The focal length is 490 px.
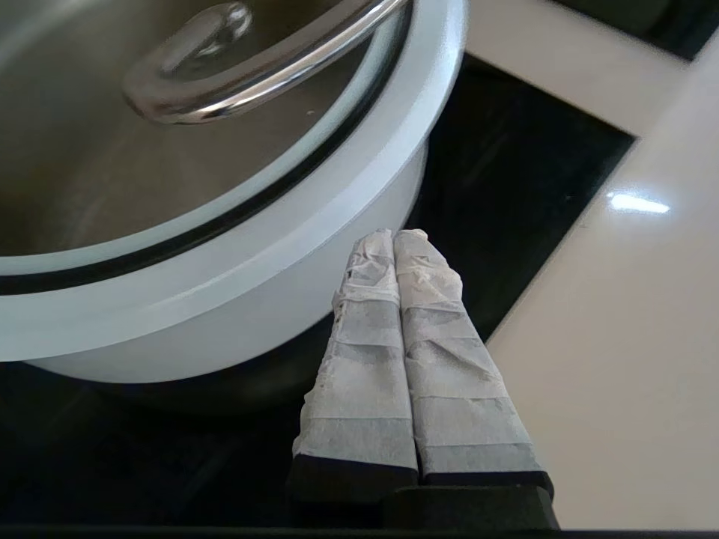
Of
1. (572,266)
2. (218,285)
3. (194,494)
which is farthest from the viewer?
(572,266)

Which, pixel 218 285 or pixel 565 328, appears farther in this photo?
pixel 565 328

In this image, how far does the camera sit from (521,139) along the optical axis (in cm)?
34.2

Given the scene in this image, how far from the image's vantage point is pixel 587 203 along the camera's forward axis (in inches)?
12.67

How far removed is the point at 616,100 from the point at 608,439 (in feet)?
0.79

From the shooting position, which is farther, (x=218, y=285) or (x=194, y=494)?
(x=194, y=494)

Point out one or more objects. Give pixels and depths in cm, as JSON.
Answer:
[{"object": "lid", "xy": [45, 158], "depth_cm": 31.4}]

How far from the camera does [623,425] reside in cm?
26.4

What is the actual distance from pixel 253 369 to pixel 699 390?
250mm

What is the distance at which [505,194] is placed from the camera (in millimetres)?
324

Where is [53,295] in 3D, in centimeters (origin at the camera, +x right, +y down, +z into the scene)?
(-10.3, 0.9, 16.2)

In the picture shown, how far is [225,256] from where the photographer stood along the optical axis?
0.17m

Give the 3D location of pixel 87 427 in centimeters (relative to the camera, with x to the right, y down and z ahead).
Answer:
(-15.1, 8.7, 26.5)

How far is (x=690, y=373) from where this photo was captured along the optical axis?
277 millimetres

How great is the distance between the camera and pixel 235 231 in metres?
0.17

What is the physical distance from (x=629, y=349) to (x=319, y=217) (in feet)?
0.70

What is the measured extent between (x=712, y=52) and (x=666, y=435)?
0.971 feet

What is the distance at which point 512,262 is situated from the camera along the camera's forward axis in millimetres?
304
